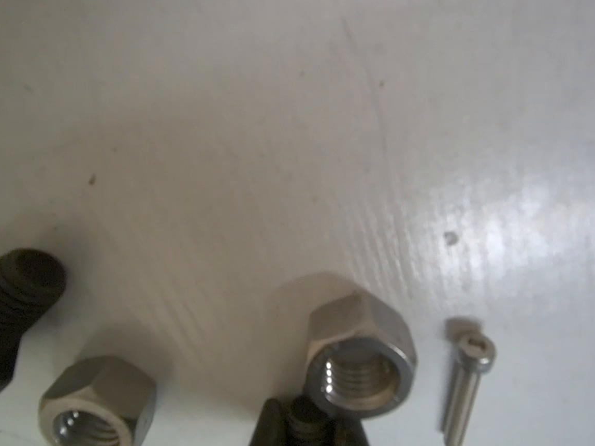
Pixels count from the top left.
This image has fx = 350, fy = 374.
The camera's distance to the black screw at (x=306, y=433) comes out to 8 centimeters.
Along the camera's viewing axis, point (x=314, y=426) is 8 centimeters out.
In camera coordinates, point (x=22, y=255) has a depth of 8 centimeters.
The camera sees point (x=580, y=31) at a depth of 6 centimeters.
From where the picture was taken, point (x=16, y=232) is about 8 centimeters away.
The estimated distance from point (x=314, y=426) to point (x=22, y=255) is 7 centimeters.
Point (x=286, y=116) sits 7 centimeters from the camera.
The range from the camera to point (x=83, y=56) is 7 centimeters.
